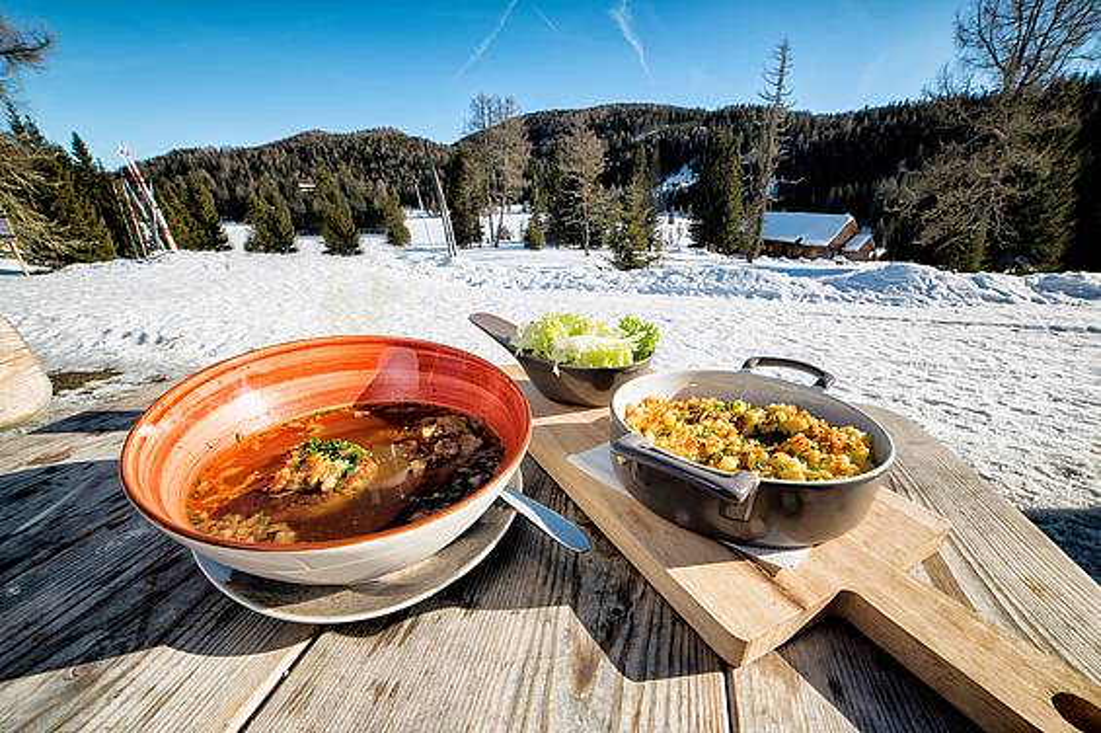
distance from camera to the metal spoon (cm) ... 29.8
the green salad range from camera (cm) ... 47.7
